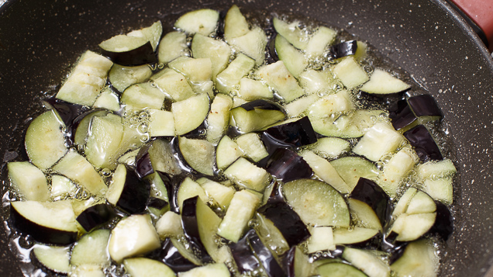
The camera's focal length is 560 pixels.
- I'm wondering whether the eggplant piece seen at (x=45, y=220) is less wide than 1 cm. Answer in JSON.
- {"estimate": false}
- distance camera the eggplant piece seen at (x=45, y=220)
[cm] Answer in JSON.
- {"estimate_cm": 29.5}
- Next: overall length of the eggplant piece seen at (x=45, y=220). [cm] Answer in JSON.
- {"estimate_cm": 3.6}
